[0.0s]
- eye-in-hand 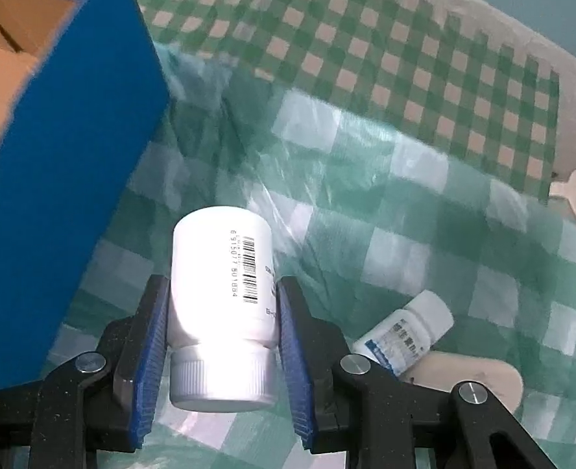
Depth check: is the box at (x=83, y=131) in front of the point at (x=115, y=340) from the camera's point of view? No
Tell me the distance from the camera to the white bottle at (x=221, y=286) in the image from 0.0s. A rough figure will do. 10 cm
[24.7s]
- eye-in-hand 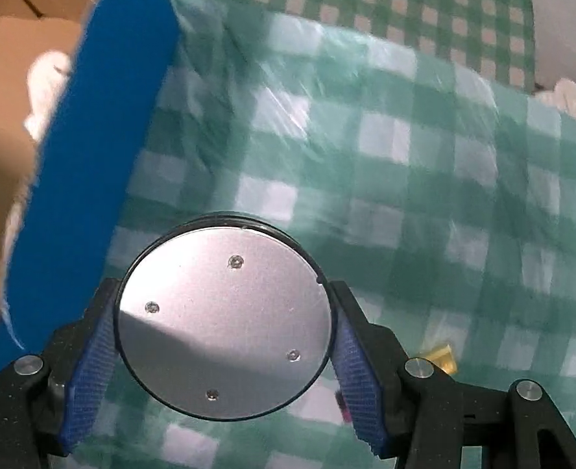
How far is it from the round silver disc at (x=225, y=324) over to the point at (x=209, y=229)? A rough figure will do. 3 cm
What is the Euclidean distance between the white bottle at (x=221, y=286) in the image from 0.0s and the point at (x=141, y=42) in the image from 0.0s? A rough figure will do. 11 cm
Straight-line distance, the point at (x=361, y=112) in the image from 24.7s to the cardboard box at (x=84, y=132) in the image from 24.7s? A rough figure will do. 17 cm
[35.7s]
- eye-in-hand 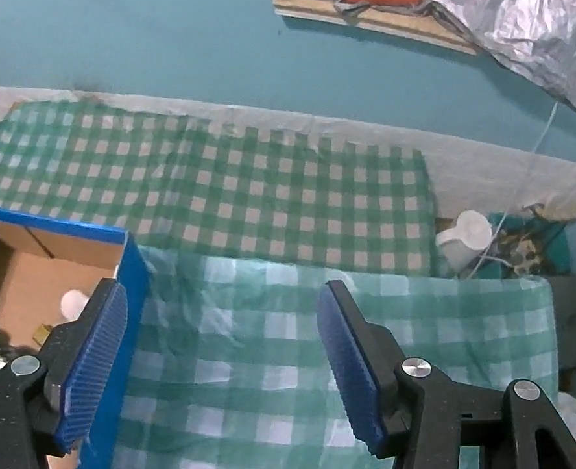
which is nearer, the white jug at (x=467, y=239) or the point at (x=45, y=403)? The point at (x=45, y=403)
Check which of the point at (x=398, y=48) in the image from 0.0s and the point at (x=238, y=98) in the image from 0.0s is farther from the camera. The point at (x=398, y=48) in the image from 0.0s
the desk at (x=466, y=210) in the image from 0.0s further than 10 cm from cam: Yes
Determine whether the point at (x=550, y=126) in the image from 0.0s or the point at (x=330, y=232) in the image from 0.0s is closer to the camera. The point at (x=330, y=232) in the image from 0.0s
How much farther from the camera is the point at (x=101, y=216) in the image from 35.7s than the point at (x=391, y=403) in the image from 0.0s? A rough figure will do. 74 cm
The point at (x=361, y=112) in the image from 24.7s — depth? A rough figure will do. 25 cm
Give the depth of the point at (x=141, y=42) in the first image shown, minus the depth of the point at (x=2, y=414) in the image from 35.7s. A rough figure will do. 9 cm
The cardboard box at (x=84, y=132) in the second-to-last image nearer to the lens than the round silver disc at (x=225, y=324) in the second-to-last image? No
